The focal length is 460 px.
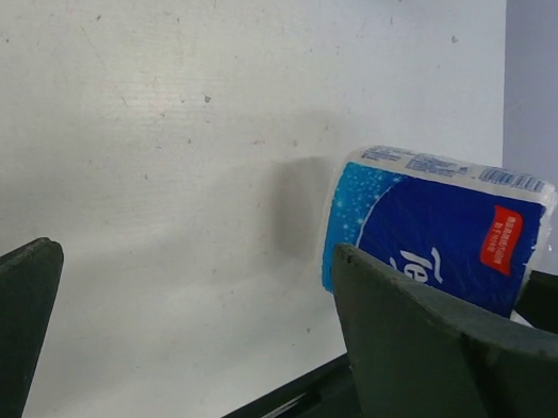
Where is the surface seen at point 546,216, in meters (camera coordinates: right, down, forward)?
(0.128, 0.003, 0.243)

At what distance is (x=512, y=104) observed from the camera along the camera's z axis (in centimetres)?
73.5

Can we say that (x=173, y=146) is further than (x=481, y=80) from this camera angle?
No

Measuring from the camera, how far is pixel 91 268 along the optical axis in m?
0.242

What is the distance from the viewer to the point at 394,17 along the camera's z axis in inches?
18.50

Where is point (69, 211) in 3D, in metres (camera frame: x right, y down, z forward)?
(-0.110, 0.001, 0.230)

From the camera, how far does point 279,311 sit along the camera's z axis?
1.204ft

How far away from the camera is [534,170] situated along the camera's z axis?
0.733m

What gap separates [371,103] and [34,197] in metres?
0.324

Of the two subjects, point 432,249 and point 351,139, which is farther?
point 351,139

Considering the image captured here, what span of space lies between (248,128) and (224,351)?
159 mm

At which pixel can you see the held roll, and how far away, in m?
[442,224], 0.258 m

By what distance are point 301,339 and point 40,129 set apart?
0.268 metres

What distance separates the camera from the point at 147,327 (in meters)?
0.273

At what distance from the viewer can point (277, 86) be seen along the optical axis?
0.347 meters

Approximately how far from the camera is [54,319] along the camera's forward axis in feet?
0.748

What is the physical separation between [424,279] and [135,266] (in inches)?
6.32

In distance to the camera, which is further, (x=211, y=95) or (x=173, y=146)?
(x=211, y=95)
